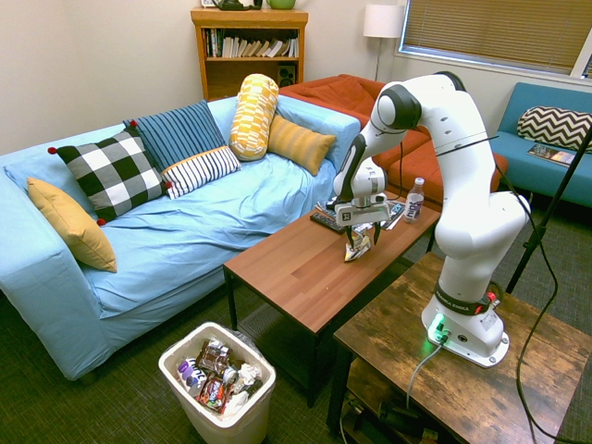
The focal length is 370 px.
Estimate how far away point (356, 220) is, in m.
1.356
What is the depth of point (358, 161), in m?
1.087
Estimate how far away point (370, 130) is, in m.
1.041
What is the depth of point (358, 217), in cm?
135.3
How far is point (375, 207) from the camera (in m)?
1.343
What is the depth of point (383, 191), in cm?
122.2
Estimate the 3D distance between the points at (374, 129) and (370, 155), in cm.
7.8
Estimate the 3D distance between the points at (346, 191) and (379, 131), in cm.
23.3
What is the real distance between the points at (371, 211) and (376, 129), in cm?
39.7
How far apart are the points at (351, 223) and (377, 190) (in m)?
0.198
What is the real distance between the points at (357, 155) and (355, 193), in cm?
15.0
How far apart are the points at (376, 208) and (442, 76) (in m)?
0.578
